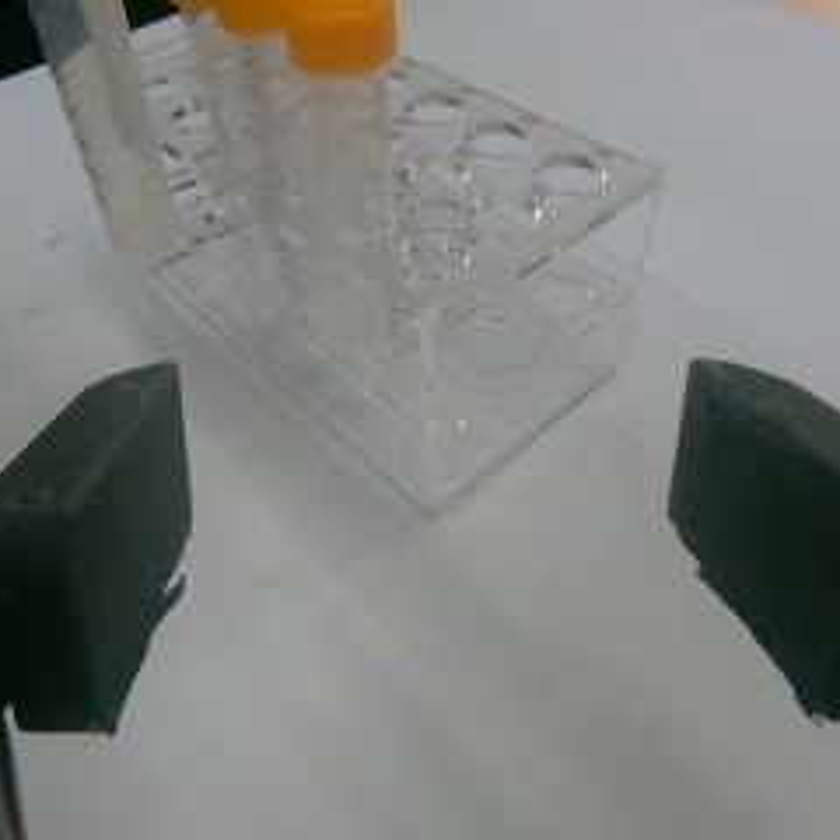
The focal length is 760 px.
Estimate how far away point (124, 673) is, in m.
0.078
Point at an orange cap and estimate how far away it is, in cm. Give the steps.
Position in the image: (348, 43)
Edge pixels: (288, 38), (397, 38)
Apparent size = 397 - 288 = 109 px
Physical size ~ 2.0 cm
Depth = focal length * physical size / apparent size = 760 * 2.0 / 109 = 13.9 cm
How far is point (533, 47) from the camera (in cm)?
37.9
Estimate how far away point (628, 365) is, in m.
0.240
